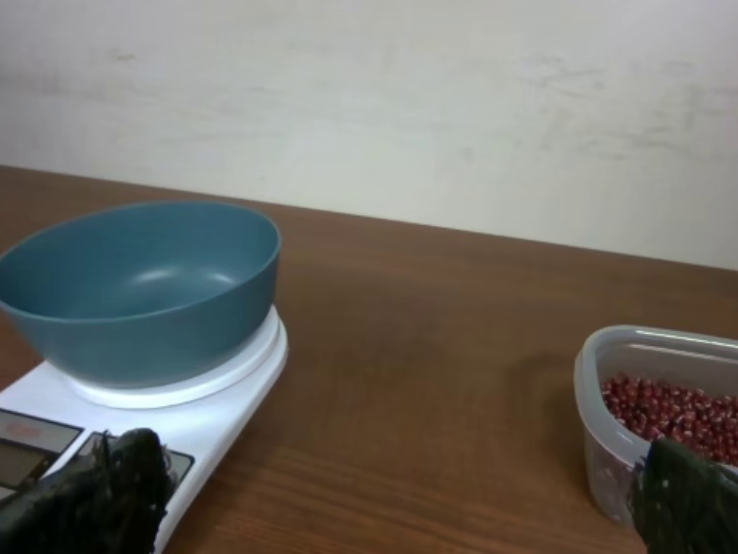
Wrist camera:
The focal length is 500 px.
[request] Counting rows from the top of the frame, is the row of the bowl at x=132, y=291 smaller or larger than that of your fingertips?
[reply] The row number is smaller for the bowl at x=132, y=291.
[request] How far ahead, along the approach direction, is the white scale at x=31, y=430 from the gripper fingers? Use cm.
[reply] It's 15.2 cm.
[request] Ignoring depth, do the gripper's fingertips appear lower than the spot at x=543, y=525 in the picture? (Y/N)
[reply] N.
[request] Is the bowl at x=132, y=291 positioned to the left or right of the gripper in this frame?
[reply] Left!
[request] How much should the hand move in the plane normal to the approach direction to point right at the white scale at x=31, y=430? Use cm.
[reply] It's 22.1 cm to the left and 13.1 cm down.
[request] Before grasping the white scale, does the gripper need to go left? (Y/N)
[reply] Y
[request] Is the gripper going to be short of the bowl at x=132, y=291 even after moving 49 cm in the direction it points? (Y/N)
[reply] N
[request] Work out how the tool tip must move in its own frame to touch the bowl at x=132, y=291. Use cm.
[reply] Measured from the fingertips in the end effector's frame, the bowl at x=132, y=291 lies 21.4 cm to the left, 9.9 cm down and 27.0 cm forward.
